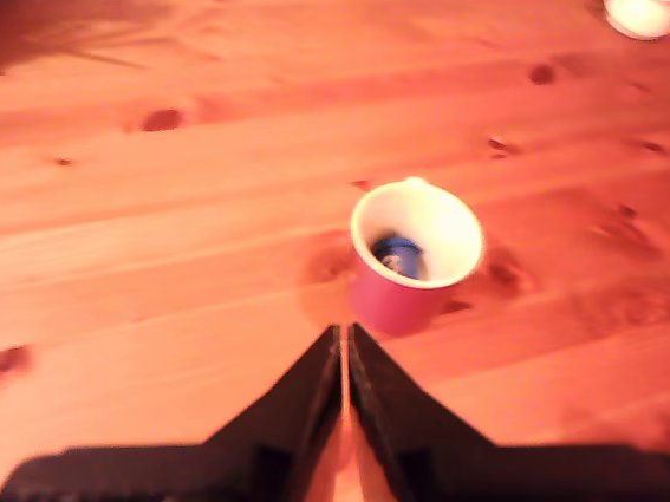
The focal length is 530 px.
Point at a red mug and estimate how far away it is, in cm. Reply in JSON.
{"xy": [412, 255], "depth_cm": 38.5}
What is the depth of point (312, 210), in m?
0.449
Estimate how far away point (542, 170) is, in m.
0.509
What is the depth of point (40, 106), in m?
0.494
